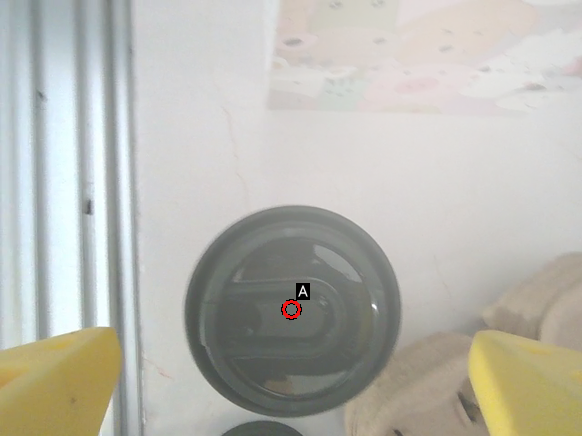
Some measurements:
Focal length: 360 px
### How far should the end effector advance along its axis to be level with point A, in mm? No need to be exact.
40

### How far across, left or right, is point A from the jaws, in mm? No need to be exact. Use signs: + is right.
-1

